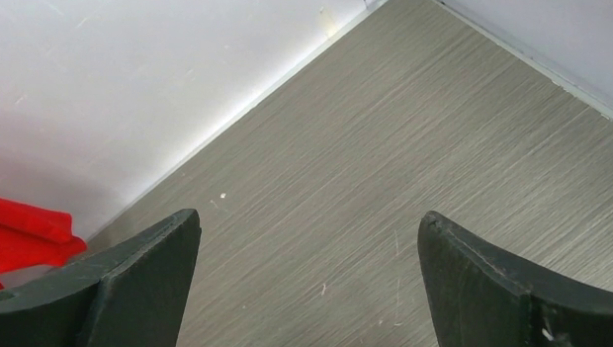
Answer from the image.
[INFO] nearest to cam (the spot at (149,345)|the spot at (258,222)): The spot at (149,345)
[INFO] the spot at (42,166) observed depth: 60.0 cm
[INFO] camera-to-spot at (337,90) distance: 58.6 cm
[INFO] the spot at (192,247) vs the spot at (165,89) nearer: The spot at (192,247)
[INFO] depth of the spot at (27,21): 47.9 cm
